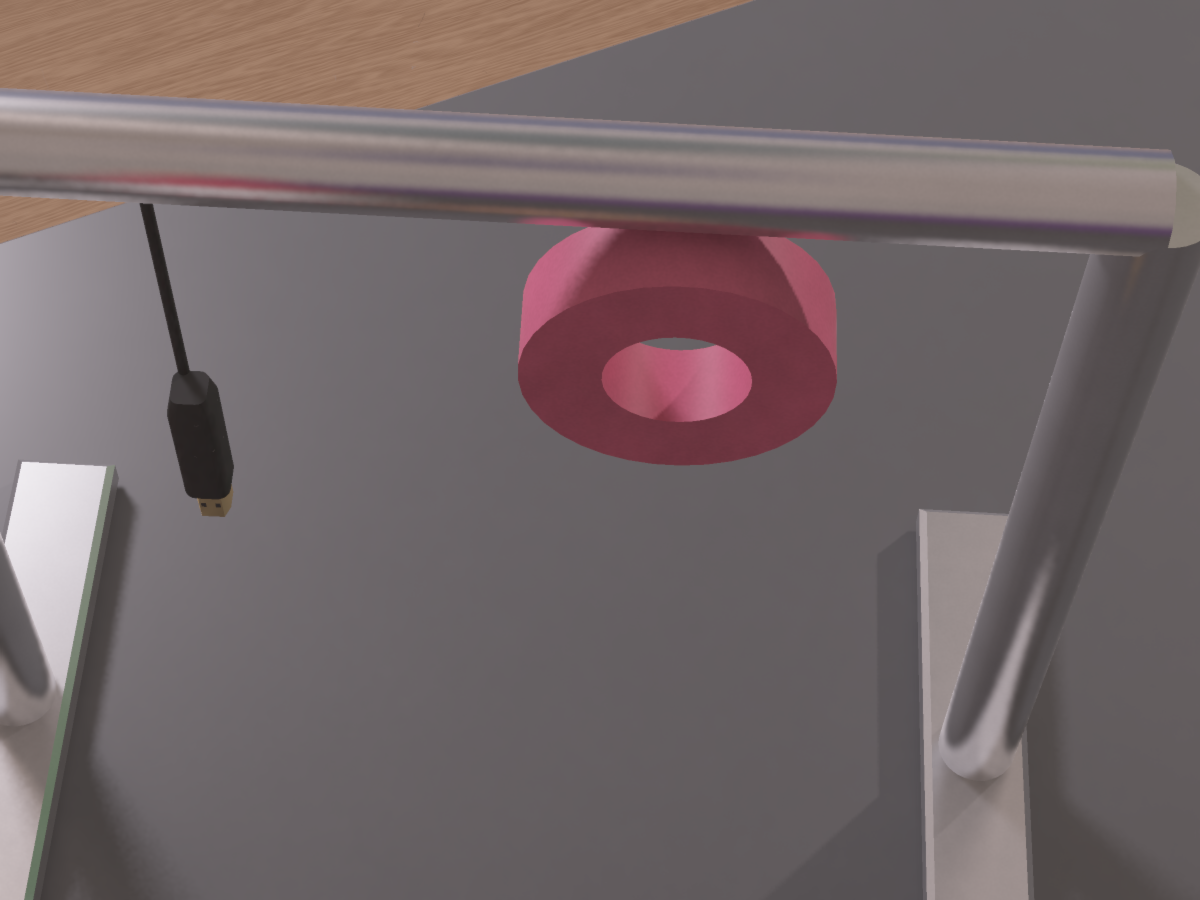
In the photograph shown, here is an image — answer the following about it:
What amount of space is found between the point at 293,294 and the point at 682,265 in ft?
1.076

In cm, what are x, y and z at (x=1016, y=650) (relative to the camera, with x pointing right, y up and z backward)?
(10.8, -5.2, -62.9)

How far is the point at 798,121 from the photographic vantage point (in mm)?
841

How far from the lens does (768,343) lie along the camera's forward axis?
1.655ft

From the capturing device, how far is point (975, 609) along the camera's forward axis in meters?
0.726

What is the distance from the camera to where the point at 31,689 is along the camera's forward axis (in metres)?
0.687

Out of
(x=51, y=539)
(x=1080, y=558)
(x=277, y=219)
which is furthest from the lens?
(x=277, y=219)

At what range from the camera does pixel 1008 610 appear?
2.019ft

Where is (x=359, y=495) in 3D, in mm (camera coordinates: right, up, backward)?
(-75, -14, -757)

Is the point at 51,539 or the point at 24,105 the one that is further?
the point at 51,539

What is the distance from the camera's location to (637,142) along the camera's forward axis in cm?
48.1

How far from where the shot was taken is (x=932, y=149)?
0.481 m

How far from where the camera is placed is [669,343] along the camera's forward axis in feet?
2.592

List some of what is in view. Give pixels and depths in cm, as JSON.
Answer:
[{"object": "plug", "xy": [201, 441], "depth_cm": 56.4}]

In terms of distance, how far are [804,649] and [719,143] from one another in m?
0.280

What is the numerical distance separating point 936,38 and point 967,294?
0.367 ft

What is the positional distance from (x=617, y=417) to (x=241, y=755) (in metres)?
0.230

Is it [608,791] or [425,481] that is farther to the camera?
[425,481]
